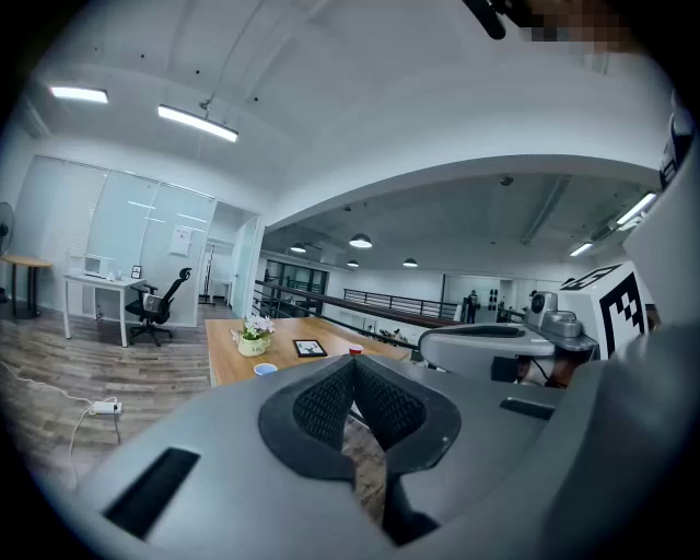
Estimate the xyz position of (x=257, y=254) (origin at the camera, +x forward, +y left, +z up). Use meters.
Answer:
(3.225, 1.962, 0.510)

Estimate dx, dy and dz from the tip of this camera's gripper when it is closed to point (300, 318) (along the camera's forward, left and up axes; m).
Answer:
(1.393, 0.479, -0.332)

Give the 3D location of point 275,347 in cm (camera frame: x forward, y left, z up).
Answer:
(81.2, 40.6, -37.5)

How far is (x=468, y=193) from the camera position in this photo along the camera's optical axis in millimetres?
2802

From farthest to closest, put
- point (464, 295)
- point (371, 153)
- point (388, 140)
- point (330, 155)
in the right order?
point (464, 295) > point (330, 155) > point (371, 153) > point (388, 140)

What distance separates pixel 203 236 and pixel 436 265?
6539 millimetres

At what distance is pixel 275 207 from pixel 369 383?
12.854 feet

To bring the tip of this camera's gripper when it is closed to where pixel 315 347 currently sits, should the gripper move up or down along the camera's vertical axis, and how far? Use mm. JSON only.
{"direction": "down", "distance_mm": 343}

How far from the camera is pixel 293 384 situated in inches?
2.60

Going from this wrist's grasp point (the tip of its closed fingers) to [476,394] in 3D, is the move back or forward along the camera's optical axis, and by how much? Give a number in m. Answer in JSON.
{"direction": "back", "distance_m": 0.063}

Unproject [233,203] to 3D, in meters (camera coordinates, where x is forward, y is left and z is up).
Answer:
(2.697, 2.292, 1.465)

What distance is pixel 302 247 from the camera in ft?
18.438

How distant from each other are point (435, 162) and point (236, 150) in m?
3.643

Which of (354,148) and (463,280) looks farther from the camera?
(463,280)

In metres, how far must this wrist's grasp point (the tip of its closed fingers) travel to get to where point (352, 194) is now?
1.945

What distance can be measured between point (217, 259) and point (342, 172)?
181.00 inches

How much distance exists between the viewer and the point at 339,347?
3.191ft

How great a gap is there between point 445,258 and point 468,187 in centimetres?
301.8

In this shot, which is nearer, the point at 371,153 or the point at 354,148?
the point at 371,153

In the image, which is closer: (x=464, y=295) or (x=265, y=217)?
(x=265, y=217)

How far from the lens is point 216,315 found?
10.474ft

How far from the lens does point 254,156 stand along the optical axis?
272.8 centimetres

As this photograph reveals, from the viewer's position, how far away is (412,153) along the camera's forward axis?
1.246m

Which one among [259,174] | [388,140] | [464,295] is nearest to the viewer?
[388,140]

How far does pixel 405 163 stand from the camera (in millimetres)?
1292

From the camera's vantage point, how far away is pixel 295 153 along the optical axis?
276.3 cm

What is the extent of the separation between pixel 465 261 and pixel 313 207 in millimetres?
5228
